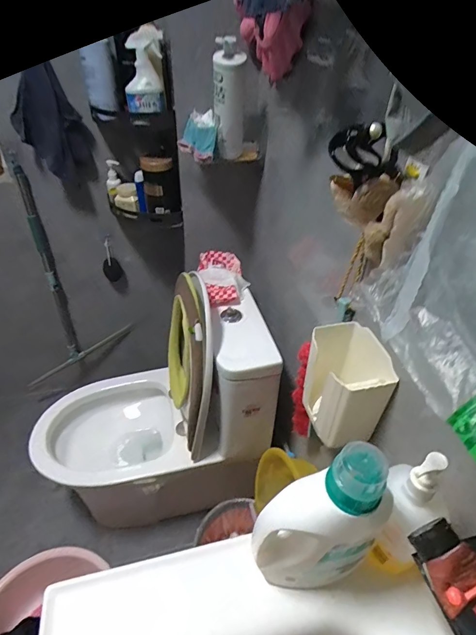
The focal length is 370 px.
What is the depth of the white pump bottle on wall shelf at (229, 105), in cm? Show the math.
Endpoints: (229, 35), (229, 159)
Actual size ≈ 30.3 cm
Apparent size = 159 - 35 = 124 px
Distance = focal length × actual size / apparent size = 370 × 30.3 / 124 = 90.4 cm
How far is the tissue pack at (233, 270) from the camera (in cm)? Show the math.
Endpoints: (219, 250), (219, 306)
Actual size ≈ 15.6 cm
Apparent size = 306 - 250 = 56 px
Distance = focal length × actual size / apparent size = 370 × 15.6 / 56 = 103.1 cm
